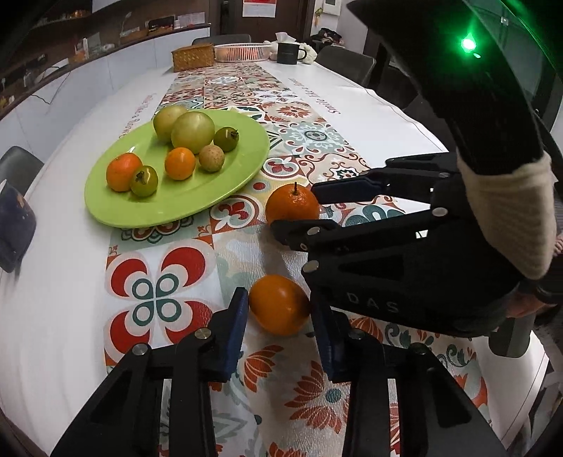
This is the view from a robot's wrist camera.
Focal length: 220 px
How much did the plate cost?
I can't tell the plate's price from a photo.

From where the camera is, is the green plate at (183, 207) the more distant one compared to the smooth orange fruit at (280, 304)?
Yes

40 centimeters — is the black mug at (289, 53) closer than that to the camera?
No

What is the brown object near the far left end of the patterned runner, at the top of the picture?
It looks like a small woven basket.

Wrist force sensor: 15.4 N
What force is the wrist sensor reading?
The wrist sensor is reading 15.4 N.

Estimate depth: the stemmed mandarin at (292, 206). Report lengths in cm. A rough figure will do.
Approximately 15 centimeters

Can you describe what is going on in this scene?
Black gripper fingers are reaching toward a round fruit on a white table with a patterned runner, while another black gripper device is at the right. A plate of assorted round fruits sits nearby. Baskets, a mug and some chairs are visible farther back.

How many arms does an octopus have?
An octopus has eight arms.

